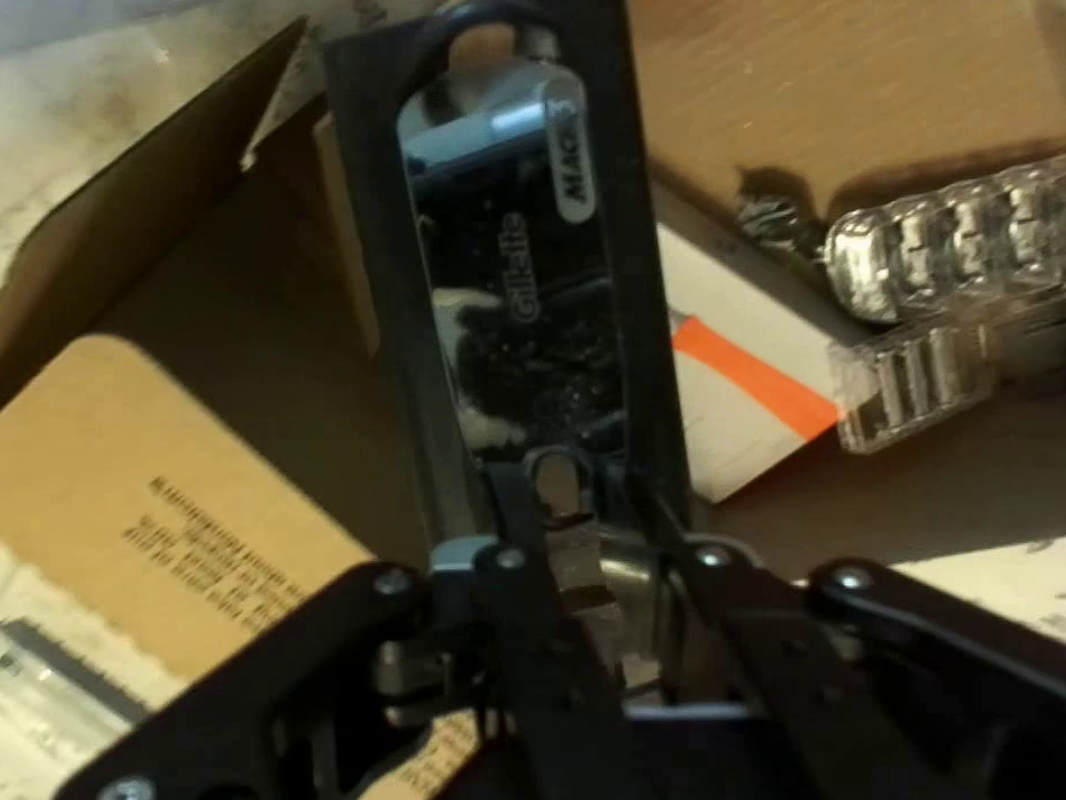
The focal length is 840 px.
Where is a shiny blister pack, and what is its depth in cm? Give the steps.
Position in the image: (980, 241)
Edges: (947, 187), (973, 299)
Span in the image = sqrt((973 - 947)^2 + (299 - 187)^2) = 115 px
True span ≈ 4.7 cm
Distance from the camera = focal length * true span / span in the image = 840 * 4.7 / 115 = 34.3 cm
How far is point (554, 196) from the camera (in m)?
0.16
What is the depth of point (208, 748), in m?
0.09
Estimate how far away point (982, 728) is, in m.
0.10
